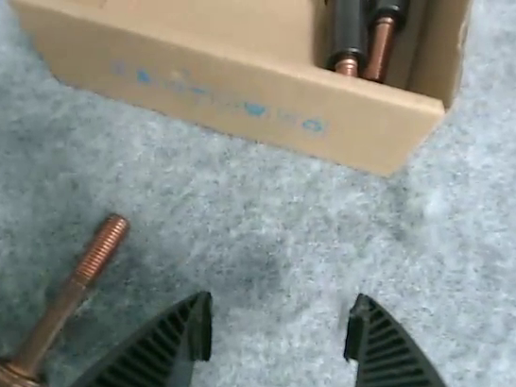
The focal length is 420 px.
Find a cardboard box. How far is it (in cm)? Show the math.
Position in the image: (215, 84)
Edges: (78, 86), (458, 86)
Size in the image = 458 - 78 = 380 px
True size: about 14.9 cm
Depth = focal length * true size / size in the image = 420 * 14.9 / 380 = 16.5 cm
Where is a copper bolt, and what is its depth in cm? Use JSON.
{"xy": [59, 311], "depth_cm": 15.5}
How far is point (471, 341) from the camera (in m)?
0.16
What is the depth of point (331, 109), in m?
0.15
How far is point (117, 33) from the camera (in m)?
0.14
